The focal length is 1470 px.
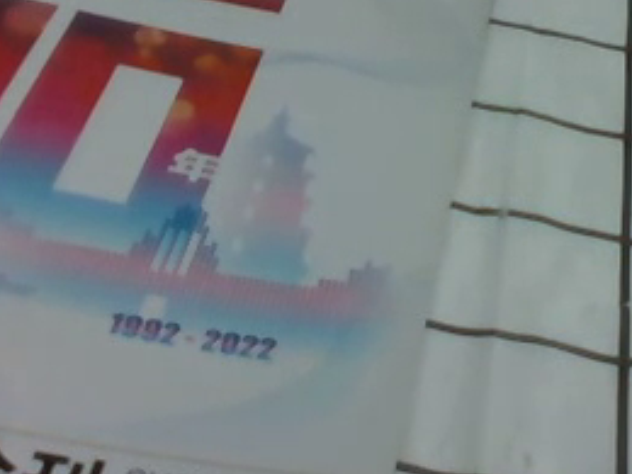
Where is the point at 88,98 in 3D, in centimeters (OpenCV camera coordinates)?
(-5.4, -3.3, 35.5)

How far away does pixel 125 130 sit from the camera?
349 mm

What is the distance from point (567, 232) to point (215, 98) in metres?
0.091

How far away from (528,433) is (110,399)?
83mm

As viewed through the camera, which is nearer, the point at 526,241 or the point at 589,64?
the point at 526,241

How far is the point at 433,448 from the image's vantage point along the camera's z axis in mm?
292

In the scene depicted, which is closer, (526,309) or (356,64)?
(526,309)

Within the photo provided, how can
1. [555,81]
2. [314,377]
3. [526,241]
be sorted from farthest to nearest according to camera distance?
[555,81]
[526,241]
[314,377]

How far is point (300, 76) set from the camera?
372mm

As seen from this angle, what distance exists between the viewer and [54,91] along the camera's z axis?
1.168 ft

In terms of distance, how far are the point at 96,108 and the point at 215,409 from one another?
0.094 m

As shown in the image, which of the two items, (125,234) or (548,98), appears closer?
(125,234)

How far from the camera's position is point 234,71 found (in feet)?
1.213

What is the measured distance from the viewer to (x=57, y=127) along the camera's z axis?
34.6cm

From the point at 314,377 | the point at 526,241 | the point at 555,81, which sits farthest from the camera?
the point at 555,81

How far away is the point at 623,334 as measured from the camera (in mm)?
323

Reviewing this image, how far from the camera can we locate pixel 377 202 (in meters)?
0.341

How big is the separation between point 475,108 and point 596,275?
6.2cm

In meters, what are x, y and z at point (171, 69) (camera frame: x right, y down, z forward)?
(-0.036, -0.042, 0.367)

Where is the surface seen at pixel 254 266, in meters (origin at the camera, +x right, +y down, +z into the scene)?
(-0.013, 0.006, 0.321)

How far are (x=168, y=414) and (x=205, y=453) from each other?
1.2 centimetres

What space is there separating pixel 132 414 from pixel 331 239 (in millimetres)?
66

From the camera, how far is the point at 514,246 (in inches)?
13.38
